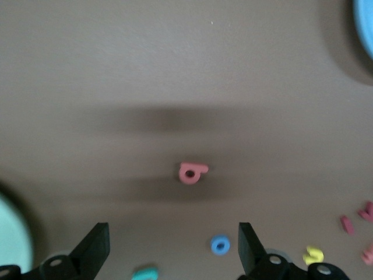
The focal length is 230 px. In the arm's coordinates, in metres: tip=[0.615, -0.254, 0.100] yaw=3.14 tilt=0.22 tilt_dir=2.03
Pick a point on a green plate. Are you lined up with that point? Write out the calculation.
Green plate: pixel (10, 240)
Going straight down, the gripper lands at: (170, 169)
Offset right in the picture ≈ -0.190 m
Offset up in the picture ≈ -0.073 m
Picture right, in the arm's axes = (cos(yaw), sin(yaw)) = (cos(3.14), sin(3.14)) = (-1.000, 0.002)
Picture up, in the arm's axes = (-sin(yaw), cos(yaw)) = (-0.002, -1.000)
Move = offset right × picture right + offset up × picture up = -0.190 × (-1.000, 0.002) + (-0.073) × (-0.002, -1.000) = (0.190, 0.073) m
Goal = tip + move = (0.615, -0.254) + (0.190, 0.073) = (0.805, -0.181) m
Distance to move = √(0.190² + 0.073²) = 0.204 m
Lined up (within 0.02 m)? 0.204 ≥ 0.02, so no
